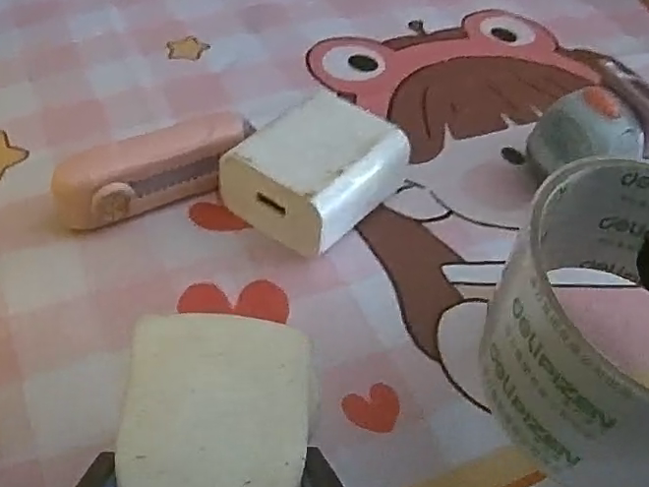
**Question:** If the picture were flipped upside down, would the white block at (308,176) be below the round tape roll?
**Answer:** yes

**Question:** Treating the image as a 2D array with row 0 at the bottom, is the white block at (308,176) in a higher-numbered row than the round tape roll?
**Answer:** yes

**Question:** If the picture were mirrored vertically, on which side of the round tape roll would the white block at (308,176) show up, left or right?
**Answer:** left

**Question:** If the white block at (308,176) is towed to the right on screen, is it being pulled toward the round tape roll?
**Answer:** yes

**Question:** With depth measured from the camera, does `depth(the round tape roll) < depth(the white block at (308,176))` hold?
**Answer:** yes

